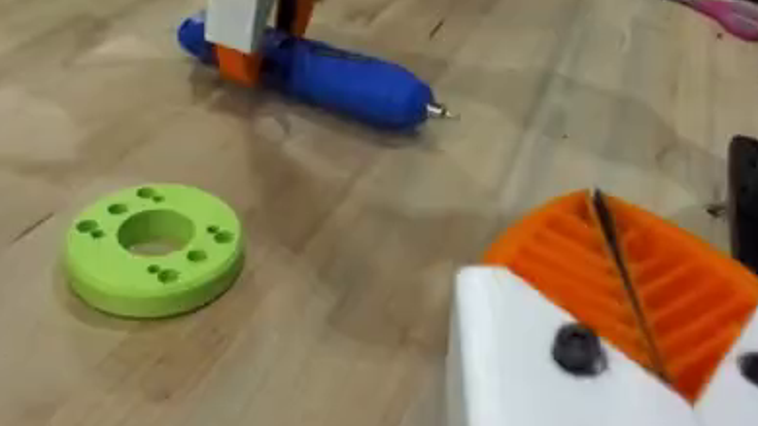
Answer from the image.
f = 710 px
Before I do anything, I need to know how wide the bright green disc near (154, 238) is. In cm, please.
8.3 cm
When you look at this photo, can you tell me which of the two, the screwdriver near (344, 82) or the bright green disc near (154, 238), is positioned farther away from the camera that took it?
the screwdriver
